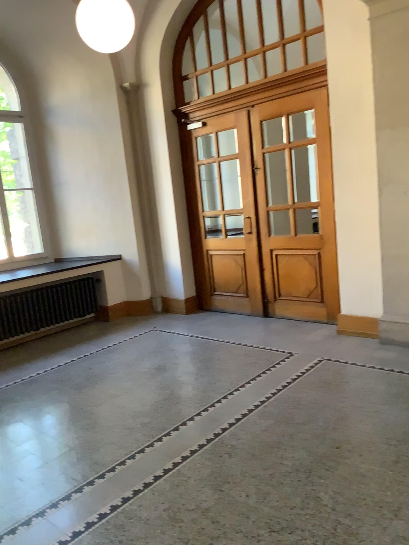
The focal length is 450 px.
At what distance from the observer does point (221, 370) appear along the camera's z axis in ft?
13.9

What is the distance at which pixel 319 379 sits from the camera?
3.81 m

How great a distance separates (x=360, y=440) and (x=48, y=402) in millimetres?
2532

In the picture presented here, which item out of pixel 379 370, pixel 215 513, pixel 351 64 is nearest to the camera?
pixel 215 513

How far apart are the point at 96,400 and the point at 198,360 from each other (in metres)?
1.15

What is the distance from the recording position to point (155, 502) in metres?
2.46

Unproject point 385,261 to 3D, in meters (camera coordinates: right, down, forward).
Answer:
(1.78, -0.05, 4.44)

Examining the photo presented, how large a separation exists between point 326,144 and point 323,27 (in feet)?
3.77

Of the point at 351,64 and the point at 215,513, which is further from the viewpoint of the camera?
the point at 351,64

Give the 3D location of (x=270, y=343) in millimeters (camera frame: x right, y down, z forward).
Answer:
(715, 814, 4840)

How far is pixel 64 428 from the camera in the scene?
3398 millimetres

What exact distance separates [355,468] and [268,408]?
91 centimetres

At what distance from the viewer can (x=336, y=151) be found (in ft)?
15.3

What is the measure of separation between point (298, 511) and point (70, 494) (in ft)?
4.22

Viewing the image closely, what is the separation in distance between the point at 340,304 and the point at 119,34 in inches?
134

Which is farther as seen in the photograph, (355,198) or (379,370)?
(355,198)

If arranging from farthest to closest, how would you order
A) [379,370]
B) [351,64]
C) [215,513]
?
[351,64], [379,370], [215,513]

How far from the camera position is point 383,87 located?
414cm

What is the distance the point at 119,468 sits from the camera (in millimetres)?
2807

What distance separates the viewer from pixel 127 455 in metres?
2.94

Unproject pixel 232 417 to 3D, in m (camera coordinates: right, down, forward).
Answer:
(0.21, 1.10, 3.32)

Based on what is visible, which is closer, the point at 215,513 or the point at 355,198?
the point at 215,513

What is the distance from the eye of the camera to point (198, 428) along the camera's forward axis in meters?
3.21
